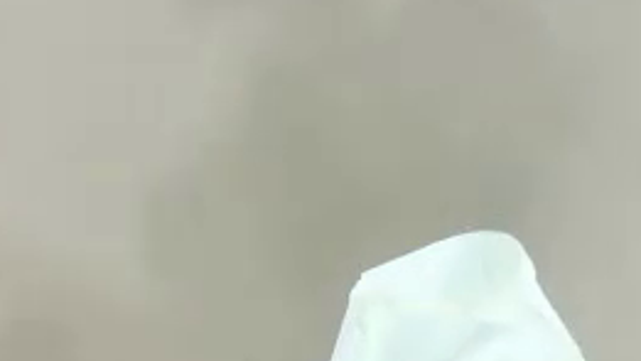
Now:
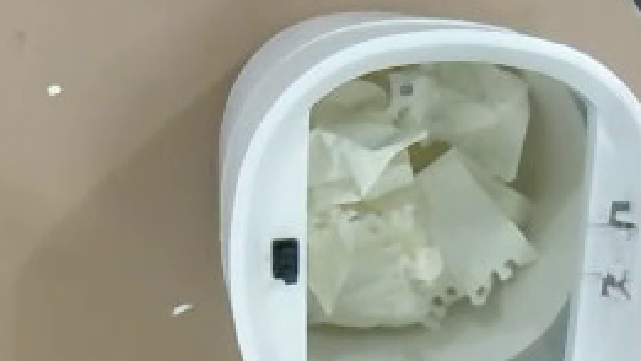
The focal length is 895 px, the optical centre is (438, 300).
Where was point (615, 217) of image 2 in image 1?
out of view
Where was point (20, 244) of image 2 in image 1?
out of view
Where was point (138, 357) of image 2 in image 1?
out of view
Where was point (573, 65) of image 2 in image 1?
out of view
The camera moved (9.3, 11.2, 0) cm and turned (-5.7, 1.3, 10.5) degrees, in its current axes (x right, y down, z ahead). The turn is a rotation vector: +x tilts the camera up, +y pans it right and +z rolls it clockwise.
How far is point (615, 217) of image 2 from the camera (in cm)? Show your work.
Match in image 1: out of view, so can't triangulate
Estimated depth ≈ 27.2 cm
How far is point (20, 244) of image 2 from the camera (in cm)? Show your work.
Match in image 1: out of view, so can't triangulate
Estimated depth ≈ 35.1 cm
